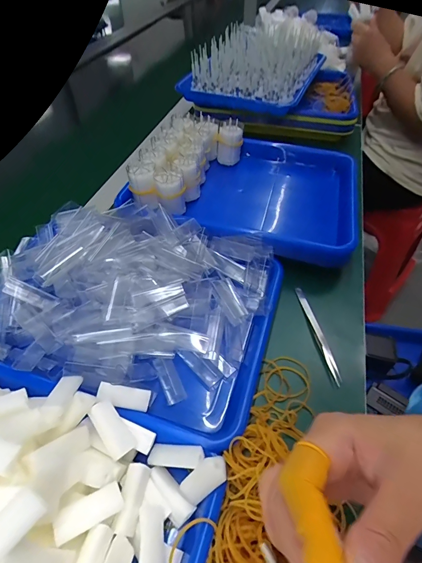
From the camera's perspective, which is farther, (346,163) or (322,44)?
(322,44)

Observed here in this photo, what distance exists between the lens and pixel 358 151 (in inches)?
29.44

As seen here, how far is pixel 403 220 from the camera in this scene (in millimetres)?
1089

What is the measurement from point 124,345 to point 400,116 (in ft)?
3.553

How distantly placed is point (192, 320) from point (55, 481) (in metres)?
0.188

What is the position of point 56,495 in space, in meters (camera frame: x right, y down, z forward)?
(-0.104, 0.144, 0.220)

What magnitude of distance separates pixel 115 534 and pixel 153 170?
396 millimetres

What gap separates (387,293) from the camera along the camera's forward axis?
138.2 cm

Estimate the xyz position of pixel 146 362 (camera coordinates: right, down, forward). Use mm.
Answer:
(-67, 83, 336)

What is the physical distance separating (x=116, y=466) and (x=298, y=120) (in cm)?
71.2

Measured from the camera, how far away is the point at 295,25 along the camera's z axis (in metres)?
0.839

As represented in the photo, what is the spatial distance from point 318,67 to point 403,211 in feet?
1.734

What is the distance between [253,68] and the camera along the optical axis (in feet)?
2.369

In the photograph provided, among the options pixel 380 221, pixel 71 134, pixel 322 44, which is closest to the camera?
pixel 322 44

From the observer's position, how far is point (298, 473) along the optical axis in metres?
0.162

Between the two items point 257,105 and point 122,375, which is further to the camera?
point 257,105

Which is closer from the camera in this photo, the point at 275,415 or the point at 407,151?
the point at 275,415

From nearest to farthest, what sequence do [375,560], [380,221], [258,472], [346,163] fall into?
[375,560], [258,472], [346,163], [380,221]

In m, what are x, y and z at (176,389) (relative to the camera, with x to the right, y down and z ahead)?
(-0.035, 0.107, 0.324)

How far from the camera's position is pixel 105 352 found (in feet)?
1.094

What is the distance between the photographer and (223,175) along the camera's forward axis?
0.581m

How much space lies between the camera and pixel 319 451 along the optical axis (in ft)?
0.555

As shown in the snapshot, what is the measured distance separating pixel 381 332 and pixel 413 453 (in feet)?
1.822
